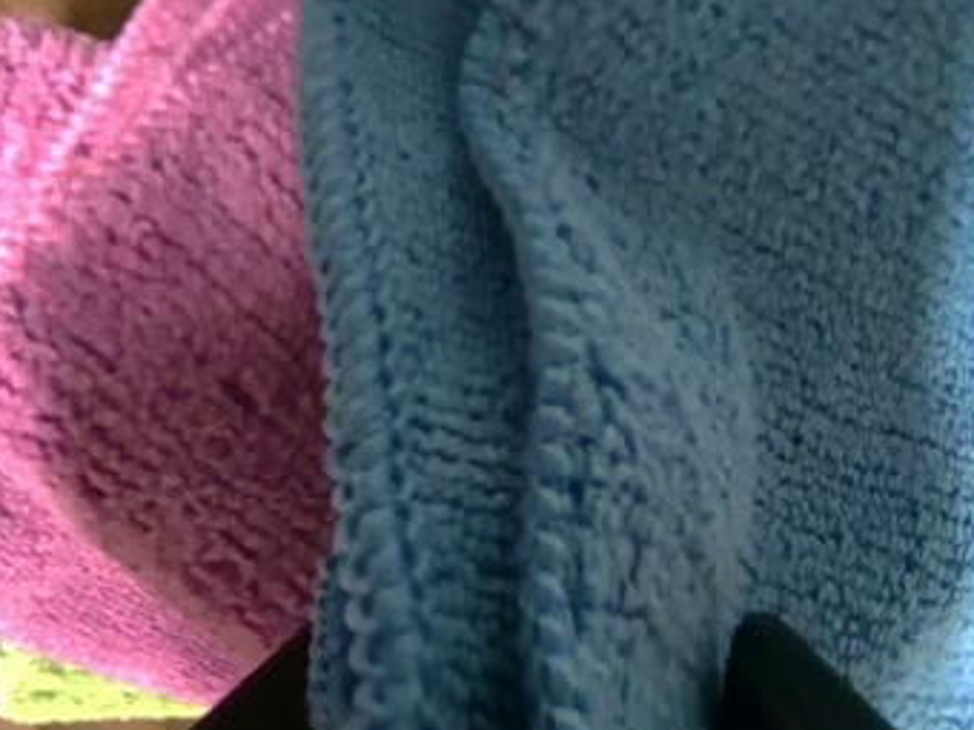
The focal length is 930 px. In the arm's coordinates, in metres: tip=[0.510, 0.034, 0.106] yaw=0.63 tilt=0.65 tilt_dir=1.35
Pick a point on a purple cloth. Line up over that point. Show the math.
Purple cloth: at (107, 356)
Spot straight below the gripper: (531, 657)
Gap right in the picture ≈ -0.035 m
Gap up in the picture ≈ 0.030 m
Picture right, in the arm's axes = (cos(yaw), sin(yaw)) = (cos(0.63), sin(0.63)) = (0.808, 0.589)
Picture up, in the arm's axes = (-sin(yaw), cos(yaw)) = (-0.589, 0.808)
Move = gap right × picture right + gap up × picture up = -0.035 × (0.808, 0.589) + 0.030 × (-0.589, 0.808) = (-0.046, 0.004) m
New position = tip + move = (0.510, 0.034) + (-0.046, 0.004) = (0.464, 0.038) m
Length of the move = √((-0.046)² + 0.004²) = 0.046 m
Lined up already (within 0.02 m)? 0.046 ≥ 0.02, so no
